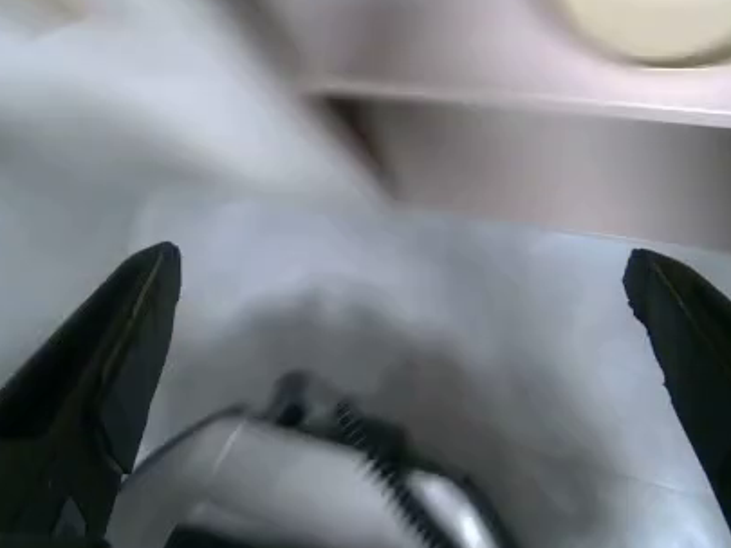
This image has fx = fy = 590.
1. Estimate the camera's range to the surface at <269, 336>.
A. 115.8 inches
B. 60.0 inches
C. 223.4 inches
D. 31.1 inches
D.
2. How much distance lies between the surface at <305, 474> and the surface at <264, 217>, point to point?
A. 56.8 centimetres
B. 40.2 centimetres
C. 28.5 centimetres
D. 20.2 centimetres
B.
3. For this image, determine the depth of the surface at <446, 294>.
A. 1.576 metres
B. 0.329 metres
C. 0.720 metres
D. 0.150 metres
C.
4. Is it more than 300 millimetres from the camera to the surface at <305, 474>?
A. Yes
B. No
A.
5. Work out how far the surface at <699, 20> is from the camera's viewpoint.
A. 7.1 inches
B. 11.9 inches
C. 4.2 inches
B.
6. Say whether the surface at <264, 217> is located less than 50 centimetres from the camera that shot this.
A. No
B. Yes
A.
